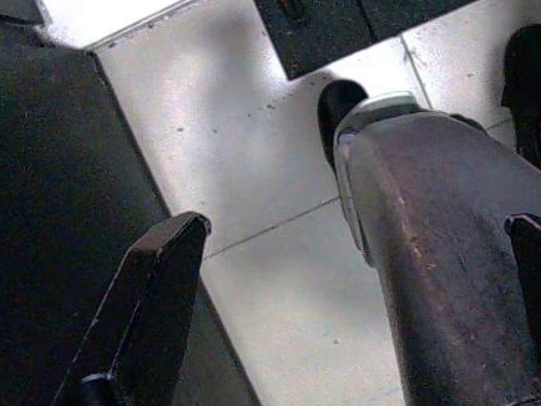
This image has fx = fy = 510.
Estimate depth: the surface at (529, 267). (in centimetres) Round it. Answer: 10 cm
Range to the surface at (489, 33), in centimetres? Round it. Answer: 55 cm
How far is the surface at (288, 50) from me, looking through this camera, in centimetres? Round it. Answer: 57 cm
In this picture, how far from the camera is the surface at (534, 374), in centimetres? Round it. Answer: 10 cm
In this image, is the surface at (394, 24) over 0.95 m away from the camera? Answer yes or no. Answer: no
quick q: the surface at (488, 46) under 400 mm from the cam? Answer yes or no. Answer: no
